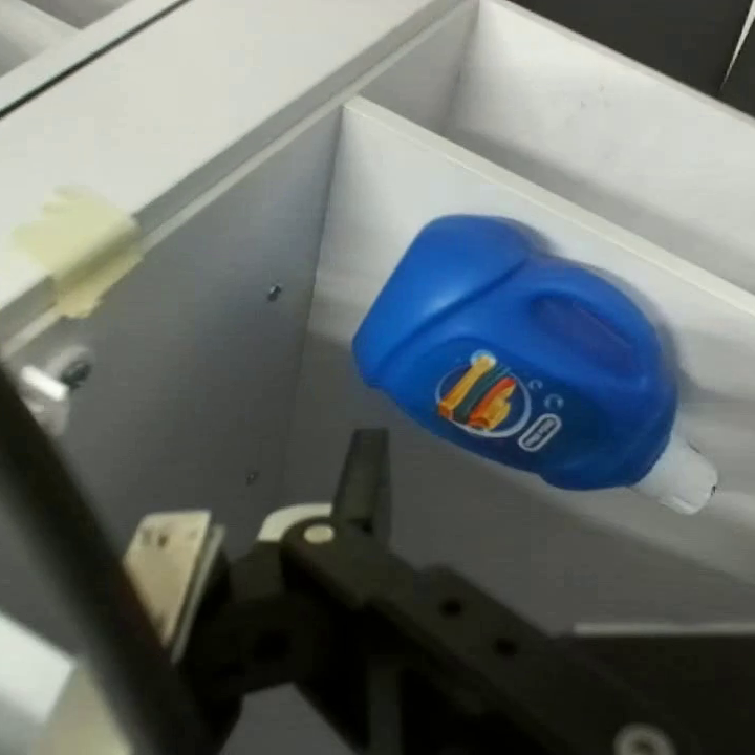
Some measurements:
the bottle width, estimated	69 mm.
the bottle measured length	133 mm.
